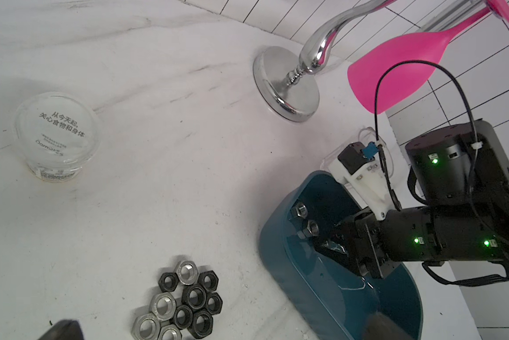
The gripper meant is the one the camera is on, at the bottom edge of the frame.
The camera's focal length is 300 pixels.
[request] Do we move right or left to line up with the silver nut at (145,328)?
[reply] Left
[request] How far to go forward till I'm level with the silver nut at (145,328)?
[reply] 12.7 centimetres
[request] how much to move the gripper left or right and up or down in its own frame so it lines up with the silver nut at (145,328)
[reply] Left by 6.7 centimetres / down by 17.7 centimetres
